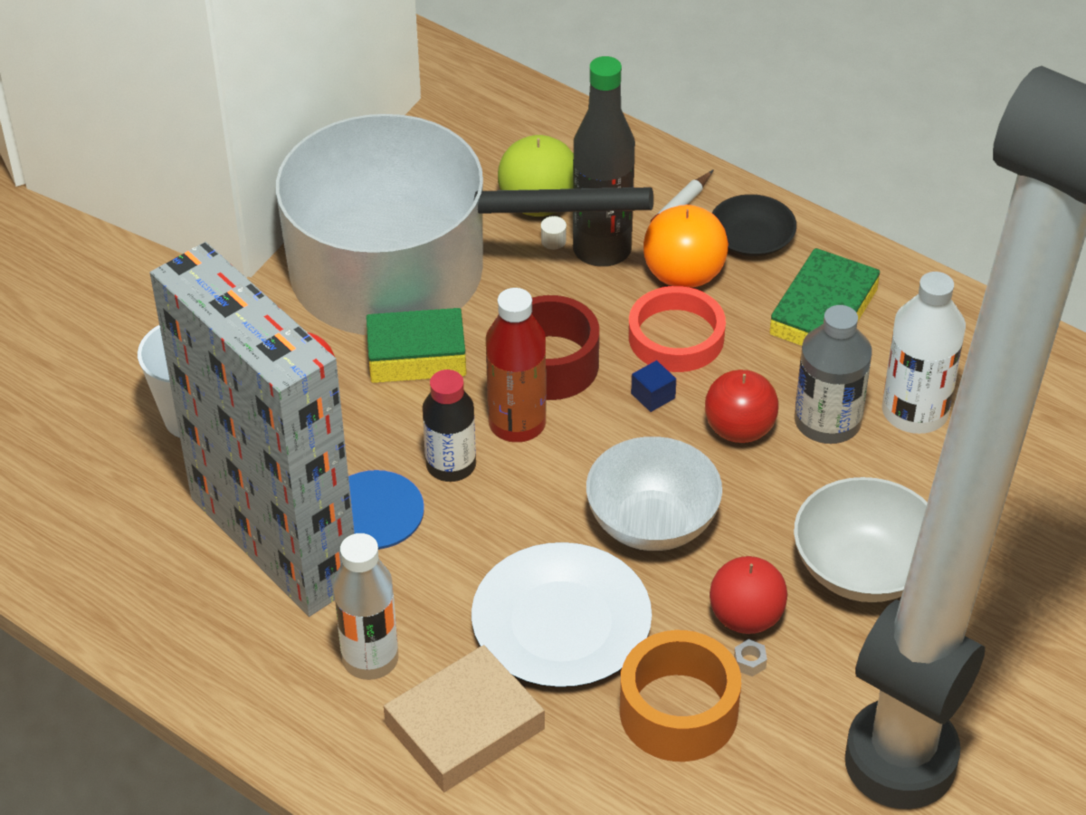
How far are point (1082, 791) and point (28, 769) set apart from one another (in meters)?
1.376

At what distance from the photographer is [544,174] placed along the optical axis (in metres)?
2.264

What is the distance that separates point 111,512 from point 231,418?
24.0cm

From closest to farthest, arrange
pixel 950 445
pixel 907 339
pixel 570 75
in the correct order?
1. pixel 950 445
2. pixel 907 339
3. pixel 570 75

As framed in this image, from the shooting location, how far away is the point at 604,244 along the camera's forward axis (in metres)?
2.248

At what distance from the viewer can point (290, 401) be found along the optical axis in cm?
177.9

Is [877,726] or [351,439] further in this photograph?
[351,439]

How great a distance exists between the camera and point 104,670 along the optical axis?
6.352 ft

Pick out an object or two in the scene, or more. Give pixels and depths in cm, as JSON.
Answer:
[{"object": "nut", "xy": [754, 651], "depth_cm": 193.8}, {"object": "cube", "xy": [653, 386], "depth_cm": 211.7}]

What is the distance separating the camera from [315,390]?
70.55 inches

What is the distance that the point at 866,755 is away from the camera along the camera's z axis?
183.1 cm

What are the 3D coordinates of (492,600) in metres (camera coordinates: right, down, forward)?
(-0.044, 0.168, 1.970)

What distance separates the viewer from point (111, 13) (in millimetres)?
2088

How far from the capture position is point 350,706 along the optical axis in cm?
190.9

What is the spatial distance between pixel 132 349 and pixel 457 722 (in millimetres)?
562

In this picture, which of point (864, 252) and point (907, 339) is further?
point (864, 252)

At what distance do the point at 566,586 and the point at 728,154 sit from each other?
1598 millimetres

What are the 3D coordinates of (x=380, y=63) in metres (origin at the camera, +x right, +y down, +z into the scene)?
(-0.168, -0.355, 2.338)
